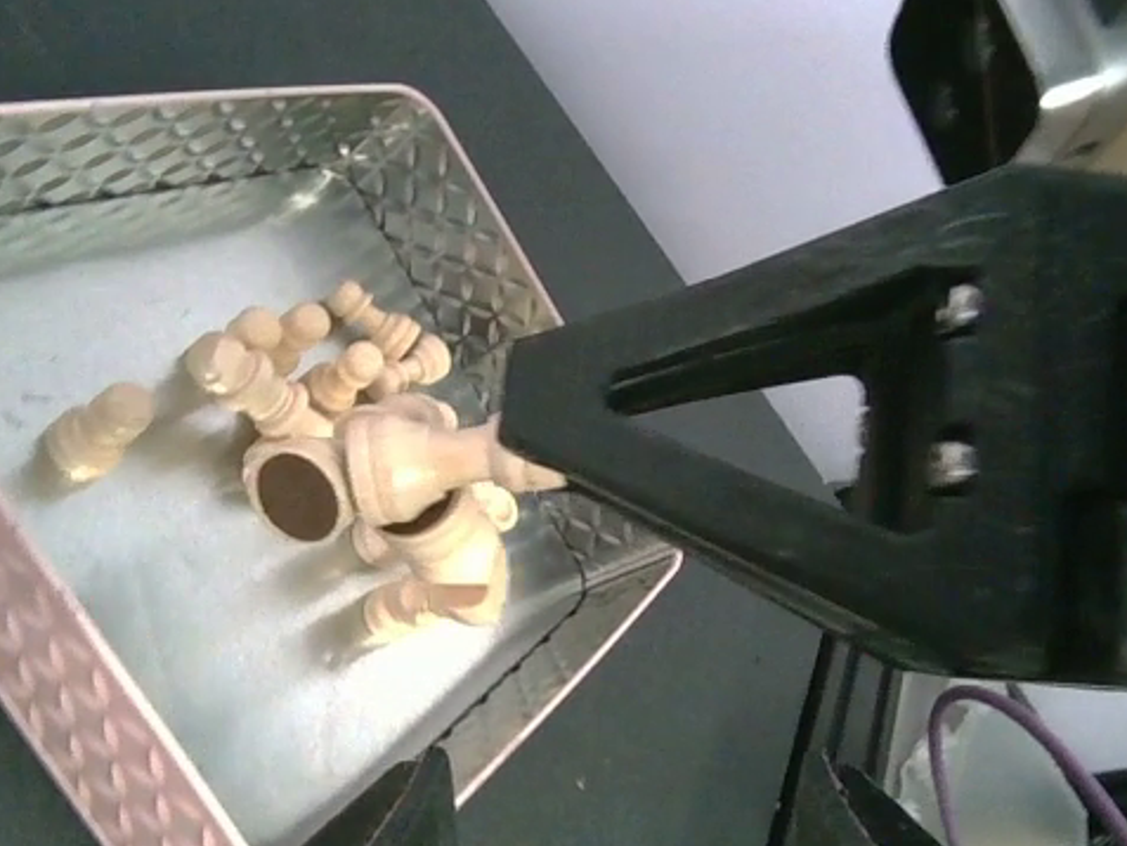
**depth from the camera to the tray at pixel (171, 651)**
21.3 cm

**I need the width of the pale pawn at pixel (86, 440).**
1.3 cm

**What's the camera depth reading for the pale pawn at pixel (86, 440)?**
20.3 cm

